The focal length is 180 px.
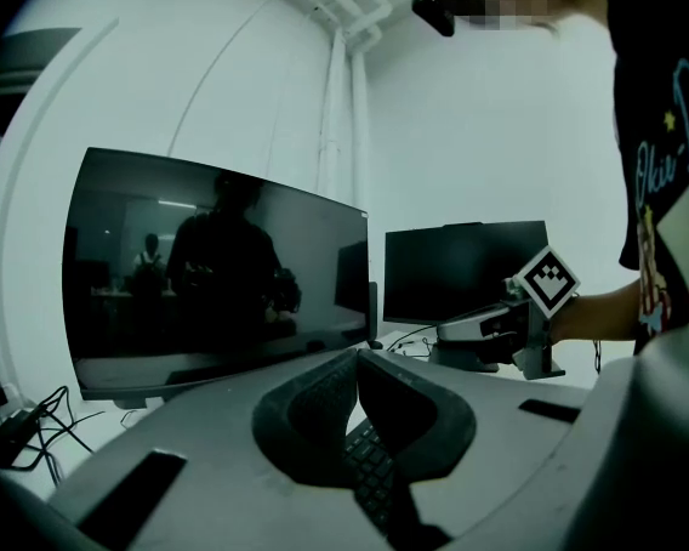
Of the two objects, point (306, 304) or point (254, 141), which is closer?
point (306, 304)

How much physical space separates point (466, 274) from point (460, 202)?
376 mm

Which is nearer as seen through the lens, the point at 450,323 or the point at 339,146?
the point at 450,323

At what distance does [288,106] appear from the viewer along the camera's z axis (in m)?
0.552

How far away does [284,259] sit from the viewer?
0.333m

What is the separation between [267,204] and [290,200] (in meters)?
0.050

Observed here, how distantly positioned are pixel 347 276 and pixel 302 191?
22.1 centimetres

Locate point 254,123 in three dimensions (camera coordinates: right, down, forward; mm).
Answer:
(-314, -510, 470)

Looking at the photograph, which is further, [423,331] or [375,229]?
[375,229]

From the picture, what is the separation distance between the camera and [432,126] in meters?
0.709

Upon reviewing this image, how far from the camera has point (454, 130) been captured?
654 mm

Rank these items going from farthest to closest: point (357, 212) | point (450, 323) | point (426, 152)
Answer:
point (426, 152)
point (357, 212)
point (450, 323)

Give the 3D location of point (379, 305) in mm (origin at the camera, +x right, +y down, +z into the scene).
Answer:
(154, 135, 809)

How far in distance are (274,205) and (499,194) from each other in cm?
84.0

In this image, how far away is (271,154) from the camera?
0.530 m

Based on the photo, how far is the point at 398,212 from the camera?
0.807 m

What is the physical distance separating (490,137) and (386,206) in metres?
0.619

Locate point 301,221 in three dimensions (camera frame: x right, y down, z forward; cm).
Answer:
(-8.8, -10.9, 35.6)

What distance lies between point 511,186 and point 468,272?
19.01 inches

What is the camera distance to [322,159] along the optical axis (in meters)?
0.644

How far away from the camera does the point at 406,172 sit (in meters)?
0.784

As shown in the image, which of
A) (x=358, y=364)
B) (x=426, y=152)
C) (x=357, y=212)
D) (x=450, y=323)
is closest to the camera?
(x=358, y=364)

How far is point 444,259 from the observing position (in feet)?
1.743
